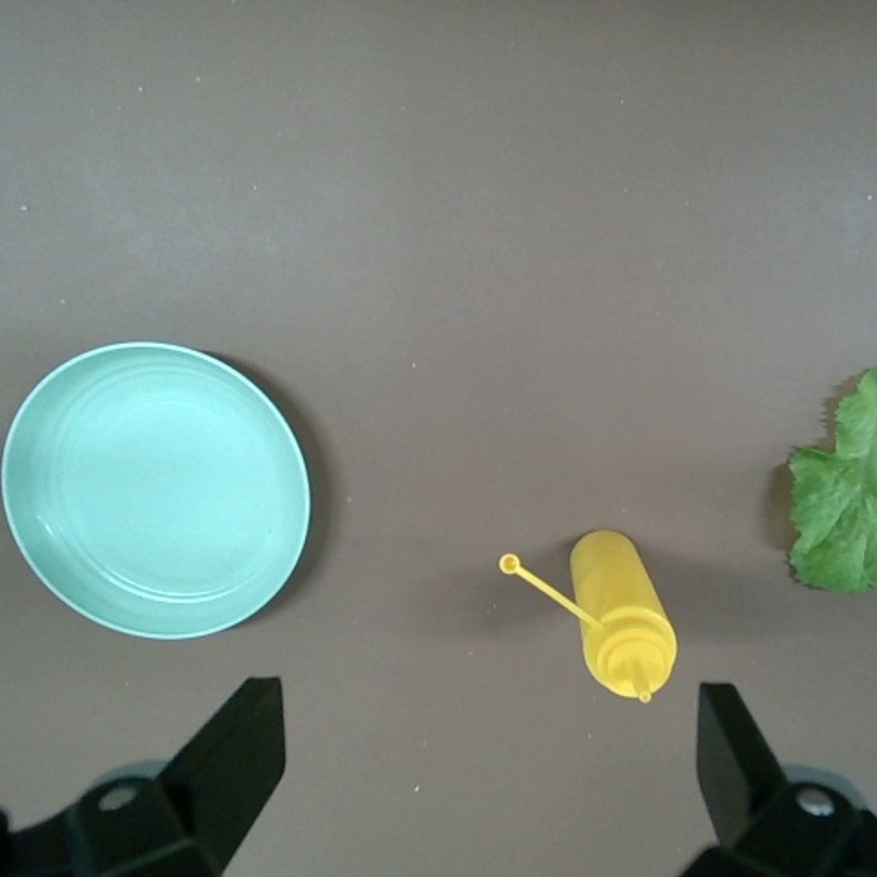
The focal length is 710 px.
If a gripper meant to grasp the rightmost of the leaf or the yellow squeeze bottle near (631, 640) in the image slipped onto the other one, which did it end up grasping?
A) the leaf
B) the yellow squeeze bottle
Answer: B
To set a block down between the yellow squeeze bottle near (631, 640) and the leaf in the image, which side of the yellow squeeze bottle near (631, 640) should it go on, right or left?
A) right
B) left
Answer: A
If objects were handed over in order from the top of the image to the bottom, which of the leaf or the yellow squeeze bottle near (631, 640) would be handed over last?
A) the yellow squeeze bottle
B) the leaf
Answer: A
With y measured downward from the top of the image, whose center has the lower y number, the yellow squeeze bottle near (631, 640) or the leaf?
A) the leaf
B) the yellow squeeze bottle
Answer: A
